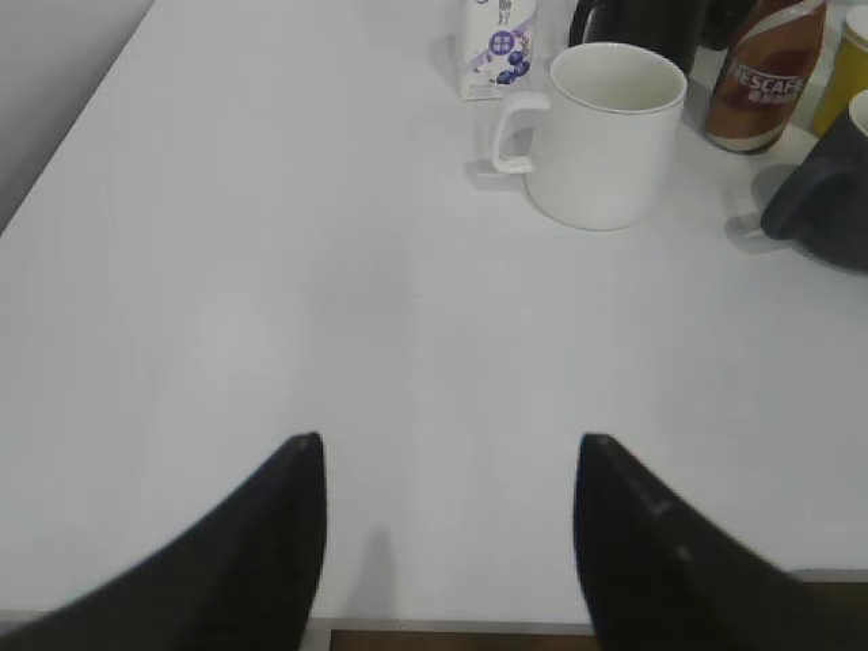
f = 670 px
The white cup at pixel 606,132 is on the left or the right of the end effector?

right

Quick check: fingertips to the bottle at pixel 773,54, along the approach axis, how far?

0.374 m

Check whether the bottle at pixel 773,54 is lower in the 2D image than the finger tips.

no

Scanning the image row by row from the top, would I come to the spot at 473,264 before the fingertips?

yes

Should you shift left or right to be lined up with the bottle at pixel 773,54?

right

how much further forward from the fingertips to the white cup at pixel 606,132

0.296 m

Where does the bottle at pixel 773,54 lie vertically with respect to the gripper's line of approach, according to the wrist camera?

up 0.066 m

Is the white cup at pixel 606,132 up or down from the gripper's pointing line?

up

